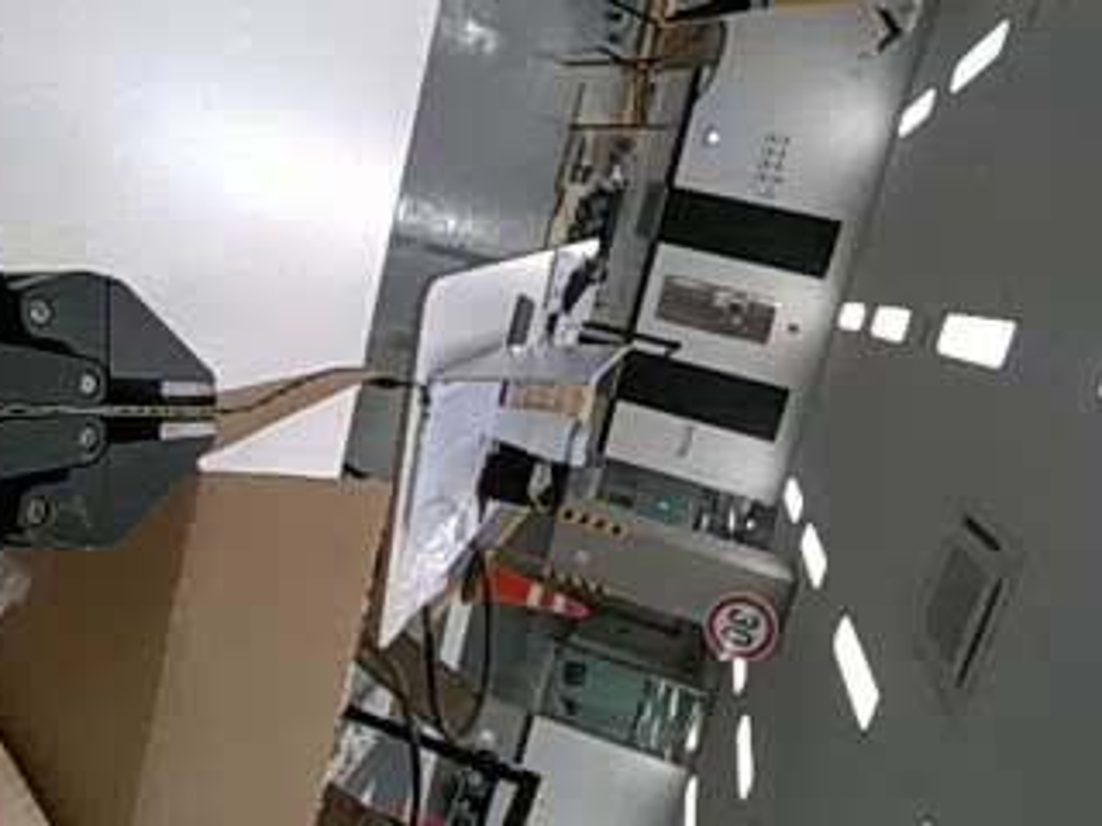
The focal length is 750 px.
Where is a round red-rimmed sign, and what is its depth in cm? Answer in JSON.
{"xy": [742, 628], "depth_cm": 481.6}
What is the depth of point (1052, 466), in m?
3.39
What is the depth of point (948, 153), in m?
6.86
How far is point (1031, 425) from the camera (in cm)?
371.3
